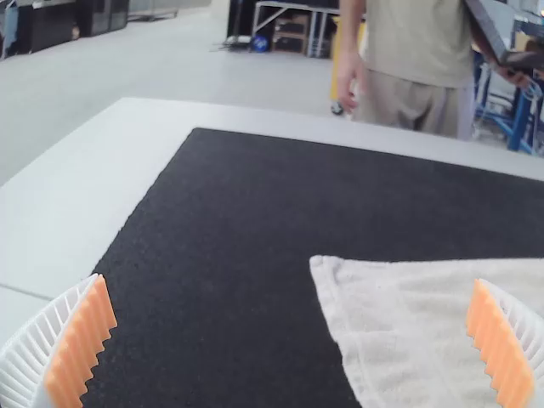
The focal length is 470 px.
Q: Is the spot at (465, 112) more than 2000 millimetres from where the picture was taken?
A: no
Q: the depth at the spot at (462, 134)? Measure in millimeters.
A: I'd estimate 1211 millimetres.
Q: distance from camera to the spot at (371, 223)? Measure in millimeters.
A: Looks like 610 millimetres.
Q: Does the spot at (357, 235) lie beyond 1000 millimetres of the camera?
A: no
Q: How do the spot at (343, 150) and the spot at (141, 102) compare, which is closer to the camera?
A: Pretty sure it's the spot at (343, 150).
Q: From the viewpoint of this shot, is the spot at (30, 114) under 7000 millimetres away?
A: yes
Q: How far would I have to move to get from the spot at (462, 134) to the spot at (141, 102) in a straight line? Measure in millimeters.
A: Best guess: 846 millimetres.
Q: Quick check: how far is the spot at (465, 112) from the spot at (30, 114)? Measure in millimeters.
A: Estimated: 3272 millimetres.
